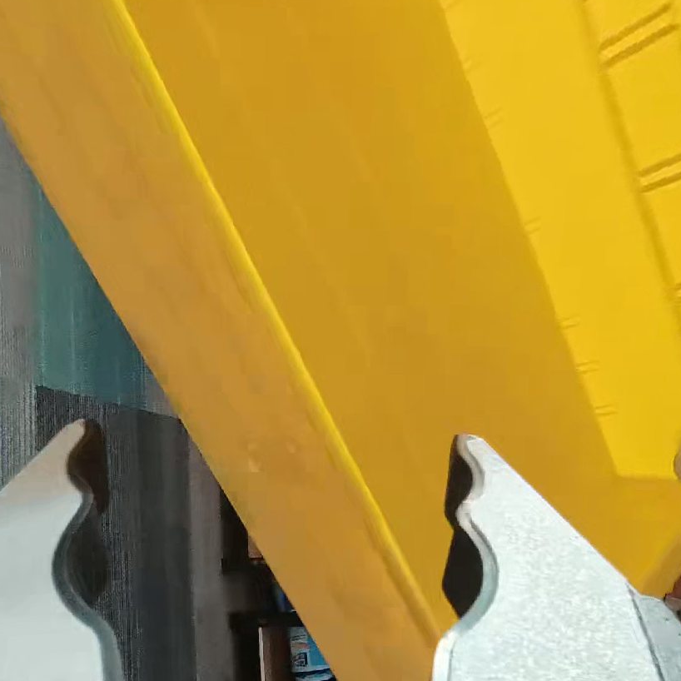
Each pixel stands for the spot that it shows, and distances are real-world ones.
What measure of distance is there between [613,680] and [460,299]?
220 mm

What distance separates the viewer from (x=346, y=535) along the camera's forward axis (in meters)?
0.153

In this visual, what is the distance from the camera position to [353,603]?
0.540 ft

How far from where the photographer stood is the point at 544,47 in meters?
0.287

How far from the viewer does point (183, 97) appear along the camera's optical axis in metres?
0.229

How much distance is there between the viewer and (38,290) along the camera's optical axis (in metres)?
1.362

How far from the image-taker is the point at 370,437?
250mm

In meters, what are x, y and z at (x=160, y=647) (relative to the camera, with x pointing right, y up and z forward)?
(-0.410, -0.704, 1.379)

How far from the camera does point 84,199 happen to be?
0.175 metres

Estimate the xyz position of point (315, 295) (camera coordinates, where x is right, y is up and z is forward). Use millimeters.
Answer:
(-10, 12, 246)

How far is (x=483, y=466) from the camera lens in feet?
0.387

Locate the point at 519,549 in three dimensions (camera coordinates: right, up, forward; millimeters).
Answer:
(26, -31, 95)

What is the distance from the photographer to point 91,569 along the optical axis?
0.299 feet
